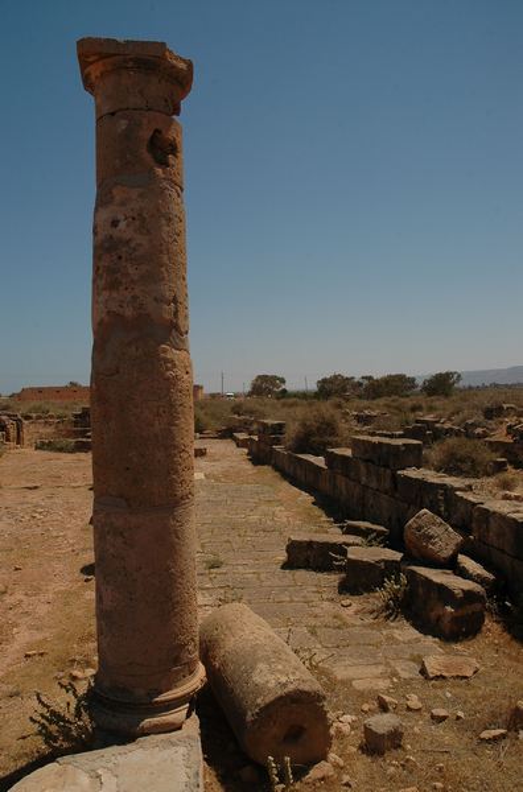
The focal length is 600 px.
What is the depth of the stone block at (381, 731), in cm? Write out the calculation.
Opposite edges: (382, 712), (382, 754)
True size ≈ 28.0 cm
Size in pixels = 754 - 712 = 42 px
Depth = focal length * true size / size in pixels = 600 * 28.0 / 42 = 400.0 cm
